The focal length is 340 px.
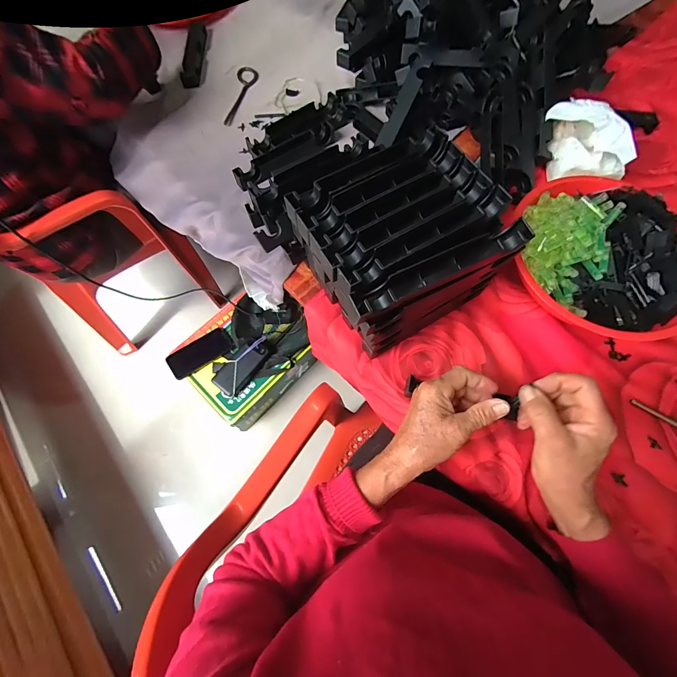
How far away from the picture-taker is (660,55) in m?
0.744

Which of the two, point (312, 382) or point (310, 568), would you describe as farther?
point (312, 382)

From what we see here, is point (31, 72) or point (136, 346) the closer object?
point (31, 72)

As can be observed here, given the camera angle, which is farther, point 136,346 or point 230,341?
point 136,346

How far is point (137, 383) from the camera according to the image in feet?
3.375

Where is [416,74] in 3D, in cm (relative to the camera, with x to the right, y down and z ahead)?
(13.1, -44.2, 56.5)

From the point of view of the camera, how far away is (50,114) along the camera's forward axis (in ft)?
1.755

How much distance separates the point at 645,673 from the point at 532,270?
39.5 cm

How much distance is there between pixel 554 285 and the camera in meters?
0.446

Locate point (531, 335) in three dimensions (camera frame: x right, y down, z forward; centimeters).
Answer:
(26.9, -0.4, 47.1)

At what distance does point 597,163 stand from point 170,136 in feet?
2.417

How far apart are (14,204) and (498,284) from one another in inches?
31.28

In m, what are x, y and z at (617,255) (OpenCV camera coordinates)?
(0.376, -0.113, 0.455)

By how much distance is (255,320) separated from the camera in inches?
38.29

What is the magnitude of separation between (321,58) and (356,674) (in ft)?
3.116

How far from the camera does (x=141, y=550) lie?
1341 millimetres

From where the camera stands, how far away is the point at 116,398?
3.313 feet

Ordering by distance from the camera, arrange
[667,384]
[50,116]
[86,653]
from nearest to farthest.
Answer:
[667,384] < [50,116] < [86,653]

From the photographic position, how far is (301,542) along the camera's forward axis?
308 millimetres

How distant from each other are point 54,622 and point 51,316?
35.22 inches

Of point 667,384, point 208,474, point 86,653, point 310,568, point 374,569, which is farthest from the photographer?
point 208,474

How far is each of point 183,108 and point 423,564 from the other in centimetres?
83.8

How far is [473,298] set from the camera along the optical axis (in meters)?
0.504
